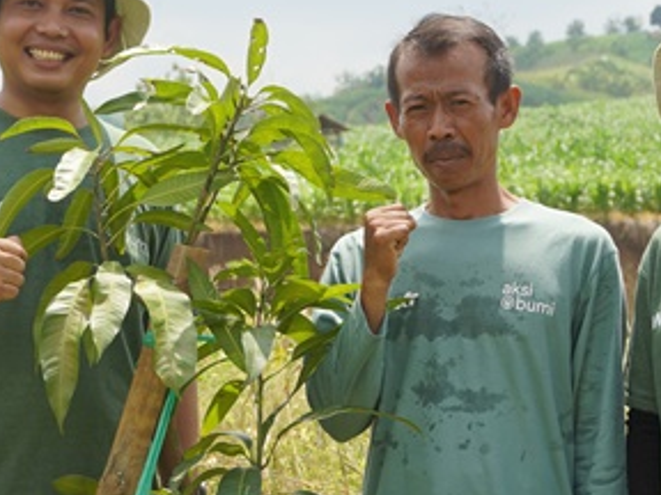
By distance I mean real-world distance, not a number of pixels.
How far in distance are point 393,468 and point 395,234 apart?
1.44 feet

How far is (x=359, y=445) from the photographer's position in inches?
214

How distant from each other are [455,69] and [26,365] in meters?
0.89

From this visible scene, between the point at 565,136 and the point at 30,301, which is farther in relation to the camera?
the point at 565,136

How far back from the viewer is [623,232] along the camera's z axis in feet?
46.7

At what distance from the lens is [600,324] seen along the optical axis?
2.74 meters

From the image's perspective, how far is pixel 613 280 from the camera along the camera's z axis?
275 centimetres

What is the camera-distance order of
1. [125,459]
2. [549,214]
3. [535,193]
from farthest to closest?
1. [535,193]
2. [549,214]
3. [125,459]

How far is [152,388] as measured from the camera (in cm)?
236

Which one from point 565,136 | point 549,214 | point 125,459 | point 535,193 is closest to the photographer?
point 125,459

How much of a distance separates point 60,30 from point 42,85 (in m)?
0.10

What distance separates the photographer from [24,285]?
2580 millimetres

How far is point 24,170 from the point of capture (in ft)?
8.60

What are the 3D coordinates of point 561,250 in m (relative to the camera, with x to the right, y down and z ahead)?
(0.39, 0.01, 2.72)

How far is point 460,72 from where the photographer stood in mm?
2718

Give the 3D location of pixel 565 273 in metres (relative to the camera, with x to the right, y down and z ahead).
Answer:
(0.40, 0.04, 2.71)

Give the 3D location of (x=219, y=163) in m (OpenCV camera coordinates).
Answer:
(-0.17, -0.13, 2.40)

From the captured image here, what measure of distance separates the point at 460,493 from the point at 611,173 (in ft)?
54.1

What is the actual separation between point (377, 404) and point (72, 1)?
2.85 ft

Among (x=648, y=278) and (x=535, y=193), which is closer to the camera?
(x=648, y=278)

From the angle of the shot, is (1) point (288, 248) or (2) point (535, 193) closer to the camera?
(1) point (288, 248)

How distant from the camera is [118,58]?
2.39m

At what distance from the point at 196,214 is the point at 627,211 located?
45.3 ft
